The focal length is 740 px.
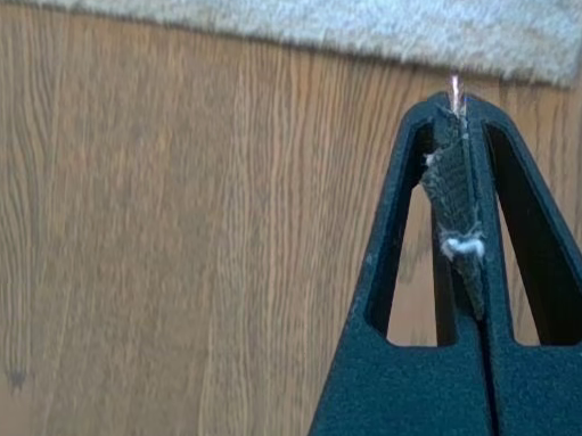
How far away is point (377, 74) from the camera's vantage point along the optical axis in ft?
1.665

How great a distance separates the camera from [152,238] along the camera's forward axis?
1.858ft

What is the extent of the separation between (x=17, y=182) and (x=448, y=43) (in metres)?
0.327

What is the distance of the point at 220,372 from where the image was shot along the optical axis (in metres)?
0.590

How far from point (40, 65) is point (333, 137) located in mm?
211

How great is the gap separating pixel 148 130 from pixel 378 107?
0.164m

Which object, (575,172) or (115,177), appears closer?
(575,172)

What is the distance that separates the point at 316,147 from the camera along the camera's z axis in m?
0.528

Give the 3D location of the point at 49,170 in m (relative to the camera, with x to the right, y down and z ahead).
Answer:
(-0.172, -0.036, 0.563)

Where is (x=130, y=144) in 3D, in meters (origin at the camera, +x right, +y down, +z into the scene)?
(-0.112, -0.054, 0.548)

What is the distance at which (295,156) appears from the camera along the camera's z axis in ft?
1.748

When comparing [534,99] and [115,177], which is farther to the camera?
[115,177]

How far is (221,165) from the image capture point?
542mm

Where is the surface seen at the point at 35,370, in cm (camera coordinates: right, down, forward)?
(-19.3, 11.6, 61.3)

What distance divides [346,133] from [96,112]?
0.585 feet

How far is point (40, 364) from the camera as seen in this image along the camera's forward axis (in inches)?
24.05

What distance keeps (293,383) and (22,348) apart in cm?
20.9

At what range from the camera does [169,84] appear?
1.742 ft

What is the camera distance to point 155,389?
23.72 inches

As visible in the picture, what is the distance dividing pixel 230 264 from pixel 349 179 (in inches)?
4.31
